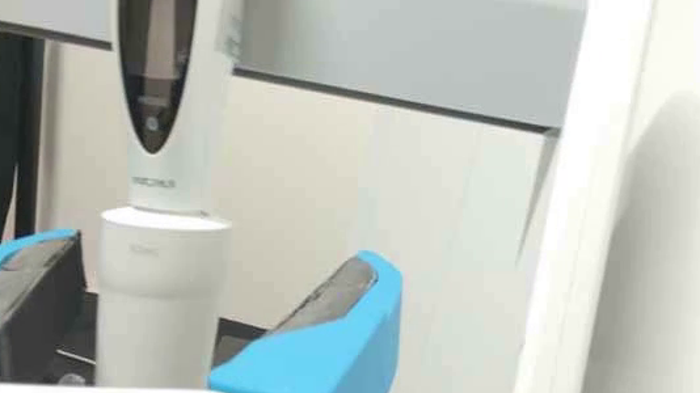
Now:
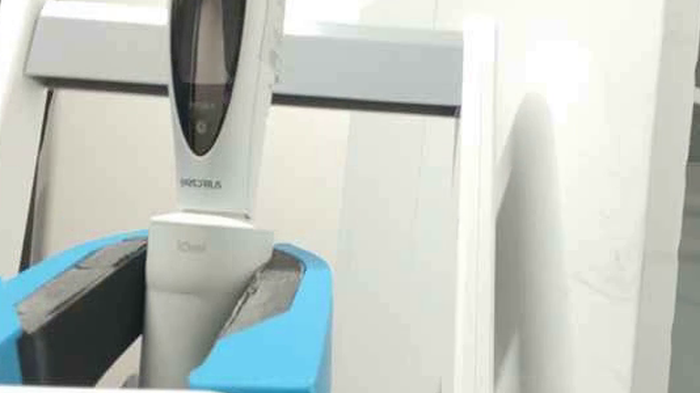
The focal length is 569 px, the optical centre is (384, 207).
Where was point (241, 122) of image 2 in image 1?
moved
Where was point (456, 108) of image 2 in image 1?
[552, 127]
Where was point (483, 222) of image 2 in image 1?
[566, 355]
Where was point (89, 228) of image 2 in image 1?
[106, 98]
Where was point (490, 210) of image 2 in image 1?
[584, 336]
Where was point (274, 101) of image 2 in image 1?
[238, 74]
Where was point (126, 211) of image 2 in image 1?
hidden
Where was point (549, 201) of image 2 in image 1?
[683, 294]
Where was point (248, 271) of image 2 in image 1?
moved
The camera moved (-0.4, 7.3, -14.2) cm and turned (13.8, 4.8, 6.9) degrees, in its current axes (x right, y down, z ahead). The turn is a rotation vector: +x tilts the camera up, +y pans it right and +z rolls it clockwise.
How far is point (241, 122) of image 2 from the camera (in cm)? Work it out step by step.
Same point in image 1: it moved, so can't triangulate
Depth by eye ≈ 11.9 cm
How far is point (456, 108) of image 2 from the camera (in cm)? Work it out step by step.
Same point in image 1: (552, 127)
Lens distortion: small
Without the rotation = (552, 127) rotated by (-13.8, -4.8, -6.9) degrees = (498, 248)
Disparity in y = 248 - 108 = 140 px
Pixels from centre = 248 - 207 = 41 px
Depth = (focal length · move down - pixels from centre · move ahead) / disparity = (569 · 7.3 - 41 · (-14.2)) / 140 = (4153.7 - (-582.2)) / 140 = 4735.9 / 140 = 33.8 cm
